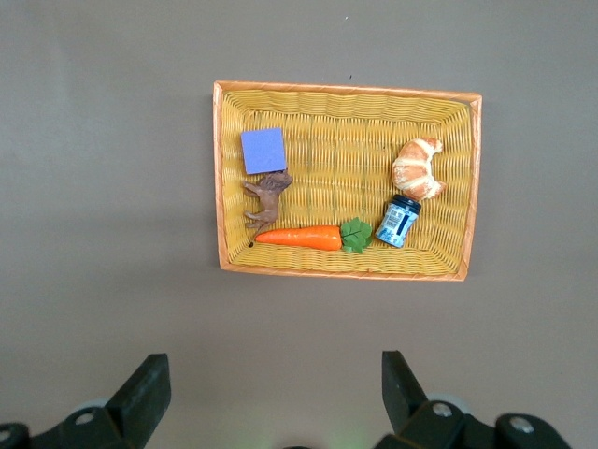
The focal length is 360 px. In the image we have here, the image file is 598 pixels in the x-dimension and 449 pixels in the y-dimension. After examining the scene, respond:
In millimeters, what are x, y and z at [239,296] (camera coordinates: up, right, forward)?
(-123, -108, 635)

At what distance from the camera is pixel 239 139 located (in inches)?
22.52

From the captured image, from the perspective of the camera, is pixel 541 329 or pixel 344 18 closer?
pixel 344 18

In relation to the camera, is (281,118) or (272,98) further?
(281,118)

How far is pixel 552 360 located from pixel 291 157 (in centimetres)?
60.1

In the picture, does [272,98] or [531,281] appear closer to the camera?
[272,98]

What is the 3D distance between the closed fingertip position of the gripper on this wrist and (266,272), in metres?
0.406

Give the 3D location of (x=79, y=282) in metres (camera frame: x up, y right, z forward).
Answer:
(-0.098, -0.389, 0.630)

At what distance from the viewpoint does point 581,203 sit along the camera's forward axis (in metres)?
0.612

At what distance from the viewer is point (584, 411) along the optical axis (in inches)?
26.56

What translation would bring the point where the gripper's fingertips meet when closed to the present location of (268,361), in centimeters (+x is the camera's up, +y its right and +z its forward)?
(-18.6, -4.8, 49.1)

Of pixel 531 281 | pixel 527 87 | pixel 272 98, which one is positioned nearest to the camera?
pixel 272 98

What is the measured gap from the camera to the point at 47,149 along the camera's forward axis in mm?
595

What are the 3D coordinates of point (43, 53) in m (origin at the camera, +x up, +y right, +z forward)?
(0.274, -0.410, 0.571)

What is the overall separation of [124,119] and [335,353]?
54.0cm

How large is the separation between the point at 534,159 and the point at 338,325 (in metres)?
0.437

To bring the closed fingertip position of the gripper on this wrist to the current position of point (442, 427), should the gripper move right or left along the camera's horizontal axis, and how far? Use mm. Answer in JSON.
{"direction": "right", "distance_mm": 49}

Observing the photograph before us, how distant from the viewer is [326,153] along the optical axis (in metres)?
0.596

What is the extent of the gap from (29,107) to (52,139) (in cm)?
6.1

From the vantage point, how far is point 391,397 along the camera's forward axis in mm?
132

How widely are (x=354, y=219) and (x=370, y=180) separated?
74 mm

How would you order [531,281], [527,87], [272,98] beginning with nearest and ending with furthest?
1. [272,98]
2. [527,87]
3. [531,281]

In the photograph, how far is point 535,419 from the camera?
0.096 metres

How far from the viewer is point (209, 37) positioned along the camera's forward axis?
568mm

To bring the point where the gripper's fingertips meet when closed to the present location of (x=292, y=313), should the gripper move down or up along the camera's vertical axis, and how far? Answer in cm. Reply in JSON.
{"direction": "down", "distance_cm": 9.6}

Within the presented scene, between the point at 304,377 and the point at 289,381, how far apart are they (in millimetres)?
28

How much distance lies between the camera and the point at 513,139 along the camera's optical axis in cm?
59.5
